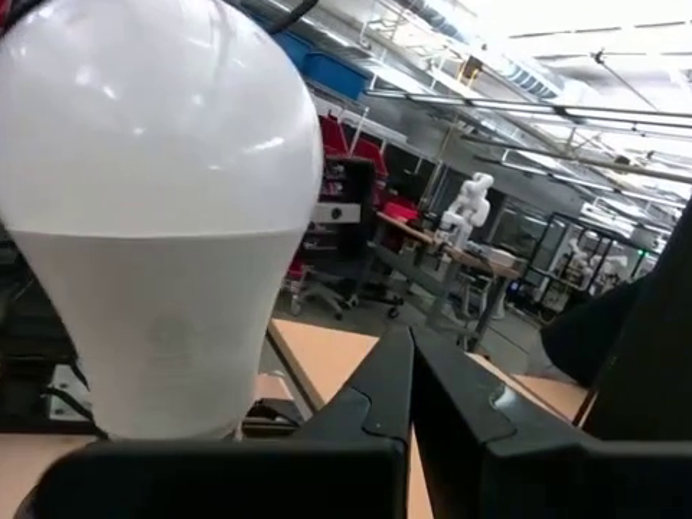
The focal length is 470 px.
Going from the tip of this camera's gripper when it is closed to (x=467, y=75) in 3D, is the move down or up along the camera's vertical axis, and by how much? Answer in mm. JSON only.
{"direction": "up", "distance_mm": 1930}

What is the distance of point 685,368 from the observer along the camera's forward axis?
1057 millimetres

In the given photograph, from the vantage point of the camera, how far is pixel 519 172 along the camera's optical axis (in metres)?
5.551

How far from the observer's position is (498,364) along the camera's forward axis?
399.1 centimetres

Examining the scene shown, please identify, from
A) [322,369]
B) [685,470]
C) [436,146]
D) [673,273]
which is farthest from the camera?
[436,146]

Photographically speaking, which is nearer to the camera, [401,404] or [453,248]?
[401,404]

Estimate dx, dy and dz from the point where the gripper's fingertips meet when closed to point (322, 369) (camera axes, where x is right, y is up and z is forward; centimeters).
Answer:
(-6.2, -20.7, 85.0)

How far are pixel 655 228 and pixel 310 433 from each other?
6.225 metres

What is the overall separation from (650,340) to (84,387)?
4.050 feet

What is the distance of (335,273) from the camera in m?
4.099

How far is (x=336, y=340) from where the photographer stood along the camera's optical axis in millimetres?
1132

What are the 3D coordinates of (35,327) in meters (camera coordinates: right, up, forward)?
(-0.335, -0.074, 0.512)

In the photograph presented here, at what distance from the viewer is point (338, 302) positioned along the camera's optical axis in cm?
407.7

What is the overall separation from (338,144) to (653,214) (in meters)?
3.931

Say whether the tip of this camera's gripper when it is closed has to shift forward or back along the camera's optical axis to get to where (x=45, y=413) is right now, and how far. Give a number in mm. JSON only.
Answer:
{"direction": "forward", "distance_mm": 447}

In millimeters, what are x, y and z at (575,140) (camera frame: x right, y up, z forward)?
(2628, 1358, 5218)

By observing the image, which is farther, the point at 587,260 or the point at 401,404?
the point at 587,260

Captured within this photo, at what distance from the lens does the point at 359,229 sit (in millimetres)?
261

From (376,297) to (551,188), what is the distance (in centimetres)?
273.2

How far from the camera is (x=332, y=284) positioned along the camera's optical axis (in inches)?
164.79

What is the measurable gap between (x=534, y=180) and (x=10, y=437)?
5779 mm

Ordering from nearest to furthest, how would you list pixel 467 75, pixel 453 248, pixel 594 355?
1. pixel 594 355
2. pixel 453 248
3. pixel 467 75

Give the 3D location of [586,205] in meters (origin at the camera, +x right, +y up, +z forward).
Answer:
(2.872, 0.646, 5.459)

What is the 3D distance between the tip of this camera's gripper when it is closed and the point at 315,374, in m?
0.848

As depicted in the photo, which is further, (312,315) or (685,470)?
(312,315)

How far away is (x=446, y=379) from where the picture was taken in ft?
0.247

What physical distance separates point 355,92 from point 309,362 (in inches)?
113.57
